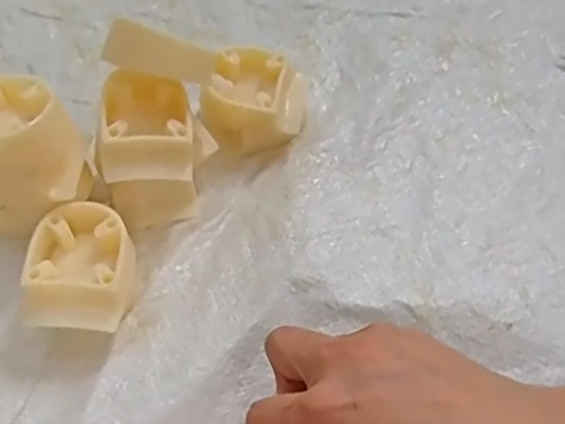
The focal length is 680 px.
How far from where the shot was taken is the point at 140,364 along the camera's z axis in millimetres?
319

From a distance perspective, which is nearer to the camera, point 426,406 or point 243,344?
point 426,406

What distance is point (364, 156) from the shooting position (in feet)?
1.353

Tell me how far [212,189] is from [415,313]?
0.443 ft

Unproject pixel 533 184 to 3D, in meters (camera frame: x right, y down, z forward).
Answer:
(0.146, -0.016, 0.405)

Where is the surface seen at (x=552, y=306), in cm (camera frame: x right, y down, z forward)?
(14.0, 4.9, 35.7)

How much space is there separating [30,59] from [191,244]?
185 millimetres

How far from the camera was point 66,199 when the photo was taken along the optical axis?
32.6 cm

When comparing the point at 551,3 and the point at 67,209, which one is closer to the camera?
the point at 67,209

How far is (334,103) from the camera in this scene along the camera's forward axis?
43.8cm

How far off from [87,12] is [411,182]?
0.829 feet

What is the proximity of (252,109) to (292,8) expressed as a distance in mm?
136

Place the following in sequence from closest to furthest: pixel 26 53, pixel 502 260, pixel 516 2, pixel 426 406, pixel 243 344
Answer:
pixel 426 406
pixel 243 344
pixel 502 260
pixel 26 53
pixel 516 2

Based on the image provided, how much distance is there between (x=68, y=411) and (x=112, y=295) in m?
0.056

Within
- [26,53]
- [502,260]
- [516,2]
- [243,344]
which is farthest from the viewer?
[516,2]

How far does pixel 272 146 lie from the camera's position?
406 millimetres

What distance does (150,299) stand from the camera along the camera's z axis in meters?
0.347

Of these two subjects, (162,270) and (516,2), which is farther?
(516,2)

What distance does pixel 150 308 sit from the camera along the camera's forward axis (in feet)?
1.126

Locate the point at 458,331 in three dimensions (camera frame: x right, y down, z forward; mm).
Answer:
(88, 60, 342)

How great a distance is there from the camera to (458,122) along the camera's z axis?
0.436m

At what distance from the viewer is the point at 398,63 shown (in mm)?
459

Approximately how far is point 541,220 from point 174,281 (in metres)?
0.208
